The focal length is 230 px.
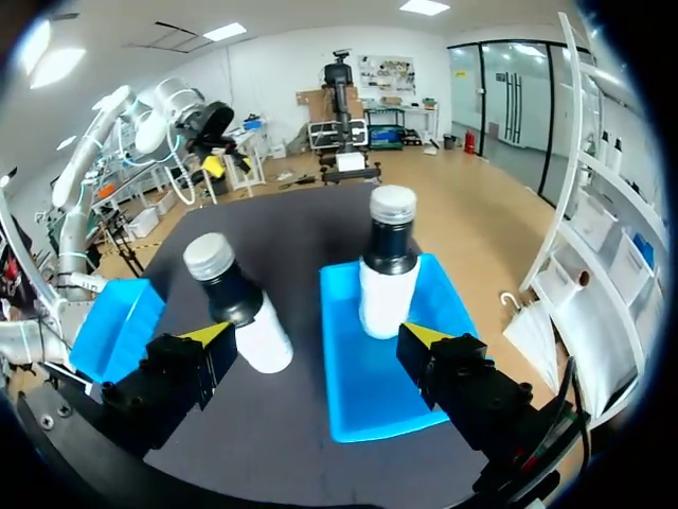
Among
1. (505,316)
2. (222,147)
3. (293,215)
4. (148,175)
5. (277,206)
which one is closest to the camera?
(222,147)

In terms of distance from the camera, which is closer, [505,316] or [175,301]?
[175,301]

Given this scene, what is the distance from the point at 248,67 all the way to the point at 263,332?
4472 mm

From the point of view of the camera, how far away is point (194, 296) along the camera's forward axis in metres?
0.38

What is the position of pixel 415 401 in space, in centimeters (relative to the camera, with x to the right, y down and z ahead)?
(10.7, 18.4, 20.7)

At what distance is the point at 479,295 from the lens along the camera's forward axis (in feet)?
3.88

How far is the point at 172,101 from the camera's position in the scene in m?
0.34

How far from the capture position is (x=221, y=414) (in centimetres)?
21.2

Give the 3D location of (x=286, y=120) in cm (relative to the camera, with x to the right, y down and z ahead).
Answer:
(-73.1, -234.9, 360.7)

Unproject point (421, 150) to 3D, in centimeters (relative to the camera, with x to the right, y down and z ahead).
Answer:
(171.0, -176.9, 351.9)

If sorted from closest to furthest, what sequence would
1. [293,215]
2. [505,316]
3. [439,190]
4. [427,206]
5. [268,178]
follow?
[293,215] < [505,316] < [427,206] < [439,190] < [268,178]

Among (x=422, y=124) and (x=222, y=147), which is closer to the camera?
(x=222, y=147)

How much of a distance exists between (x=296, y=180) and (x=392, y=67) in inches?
120.60

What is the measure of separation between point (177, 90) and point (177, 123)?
0.428 ft

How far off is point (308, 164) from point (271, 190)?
0.87m

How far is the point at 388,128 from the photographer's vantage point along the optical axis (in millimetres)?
3506

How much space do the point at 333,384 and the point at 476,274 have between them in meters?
1.55

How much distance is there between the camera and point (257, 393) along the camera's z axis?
239 mm

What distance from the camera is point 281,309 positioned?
35.1cm

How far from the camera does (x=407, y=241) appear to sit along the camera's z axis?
7.84 inches

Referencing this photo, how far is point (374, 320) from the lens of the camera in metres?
0.26

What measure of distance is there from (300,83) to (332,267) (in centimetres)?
416.8
